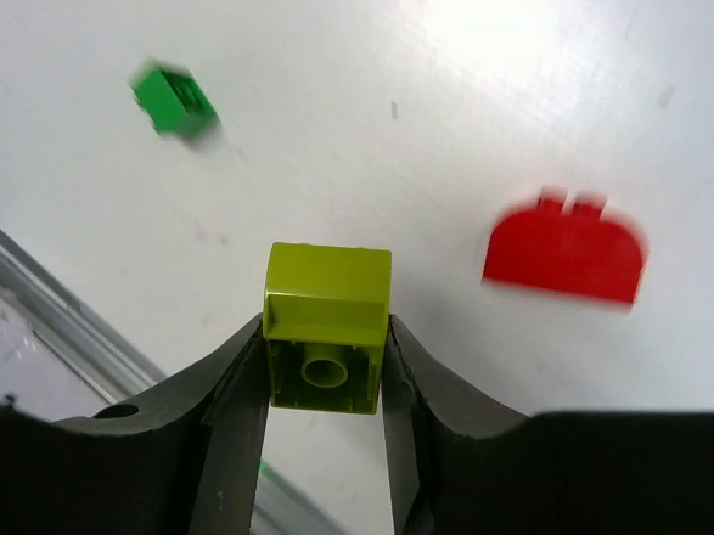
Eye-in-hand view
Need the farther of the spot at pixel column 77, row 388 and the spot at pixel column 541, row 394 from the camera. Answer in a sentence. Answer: The farther one is the spot at pixel column 77, row 388.
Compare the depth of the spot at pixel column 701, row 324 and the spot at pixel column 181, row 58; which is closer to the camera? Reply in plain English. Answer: The spot at pixel column 701, row 324, by the look of it.
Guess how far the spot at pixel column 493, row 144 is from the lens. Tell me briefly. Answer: About 23.5 centimetres from the camera.
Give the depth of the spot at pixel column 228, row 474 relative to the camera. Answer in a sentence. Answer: It's roughly 8.8 centimetres from the lens.
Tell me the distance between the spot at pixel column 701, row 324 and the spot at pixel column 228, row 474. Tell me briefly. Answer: Straight line: 23.4 centimetres.
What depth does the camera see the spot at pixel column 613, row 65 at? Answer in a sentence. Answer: The depth is 21.5 centimetres.
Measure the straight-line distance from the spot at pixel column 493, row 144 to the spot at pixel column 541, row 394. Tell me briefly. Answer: Close to 13.4 centimetres.
